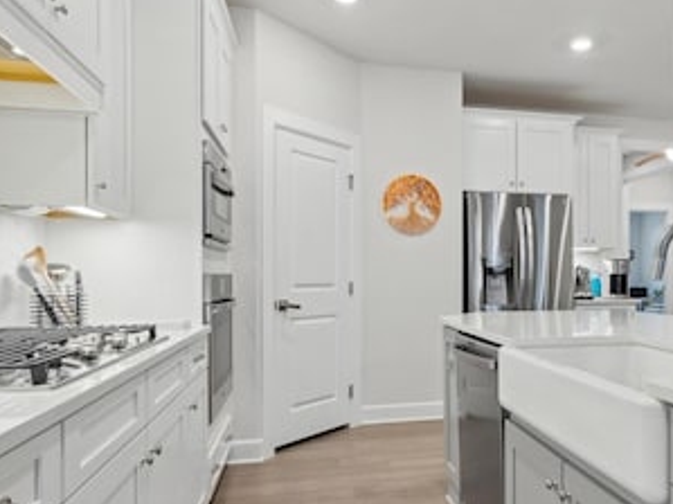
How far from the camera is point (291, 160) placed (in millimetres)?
3632

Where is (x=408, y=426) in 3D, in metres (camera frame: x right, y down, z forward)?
(0.58, 1.31, 3.90)

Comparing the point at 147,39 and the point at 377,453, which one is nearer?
the point at 147,39

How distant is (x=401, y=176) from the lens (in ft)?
13.7

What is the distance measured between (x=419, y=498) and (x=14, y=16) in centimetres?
239

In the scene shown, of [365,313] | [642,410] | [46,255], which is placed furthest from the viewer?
[365,313]

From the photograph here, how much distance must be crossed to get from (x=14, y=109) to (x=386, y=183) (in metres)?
2.53

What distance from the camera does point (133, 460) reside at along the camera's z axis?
1.49 metres

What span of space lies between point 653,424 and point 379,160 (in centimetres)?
344

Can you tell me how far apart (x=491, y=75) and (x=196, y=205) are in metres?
2.96

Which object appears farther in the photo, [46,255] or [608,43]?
[608,43]

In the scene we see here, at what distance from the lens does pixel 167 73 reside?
257 cm

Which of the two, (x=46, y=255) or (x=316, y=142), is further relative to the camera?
(x=316, y=142)

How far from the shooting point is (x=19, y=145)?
2131 millimetres

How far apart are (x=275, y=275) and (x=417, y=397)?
1.53 metres

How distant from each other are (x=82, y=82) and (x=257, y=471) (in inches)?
86.9

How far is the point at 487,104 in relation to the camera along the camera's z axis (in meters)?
5.13

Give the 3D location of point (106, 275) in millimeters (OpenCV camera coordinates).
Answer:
(-912, 108, 2492)

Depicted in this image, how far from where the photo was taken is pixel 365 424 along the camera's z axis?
13.1 feet

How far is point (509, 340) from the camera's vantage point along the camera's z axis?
5.58 ft

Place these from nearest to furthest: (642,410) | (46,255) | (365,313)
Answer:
(642,410) < (46,255) < (365,313)

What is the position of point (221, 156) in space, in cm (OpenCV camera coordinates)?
(-54, -49, 299)

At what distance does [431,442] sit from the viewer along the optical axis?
3.46 meters
